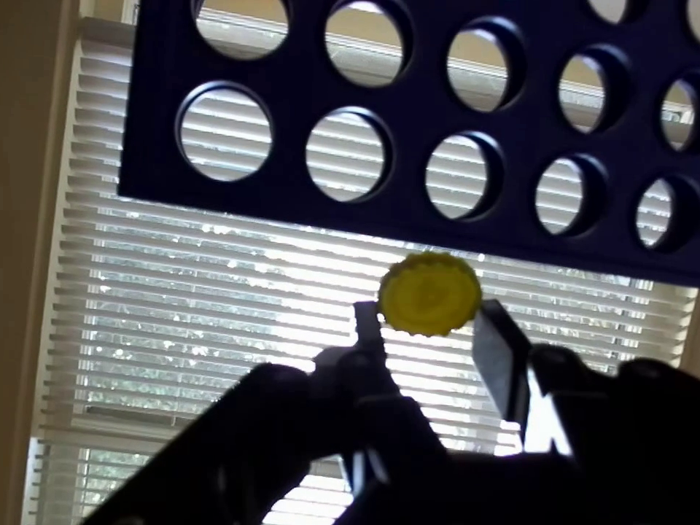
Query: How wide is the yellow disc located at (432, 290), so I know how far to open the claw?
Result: 3.1 cm.
